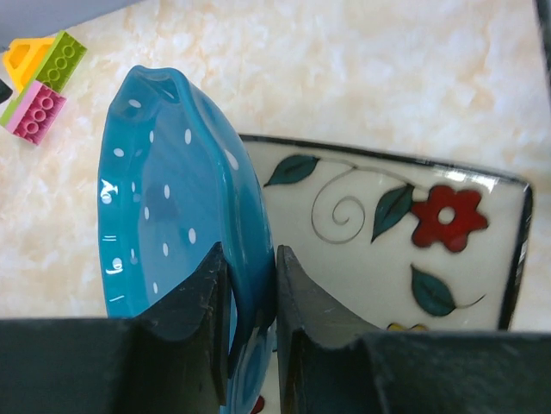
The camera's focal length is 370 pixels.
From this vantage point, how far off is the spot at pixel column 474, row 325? 19.9 centimeters
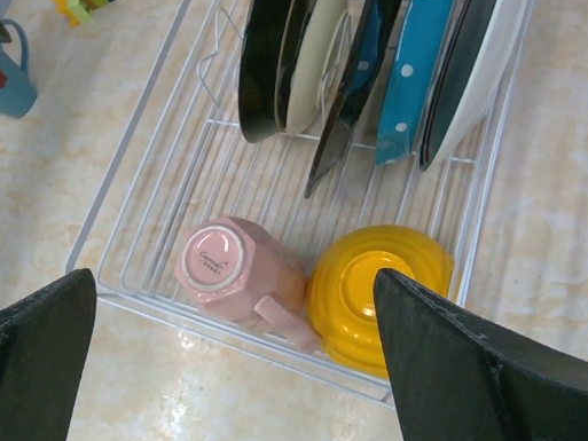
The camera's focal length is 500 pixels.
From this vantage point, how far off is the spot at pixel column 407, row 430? 12.4 centimeters
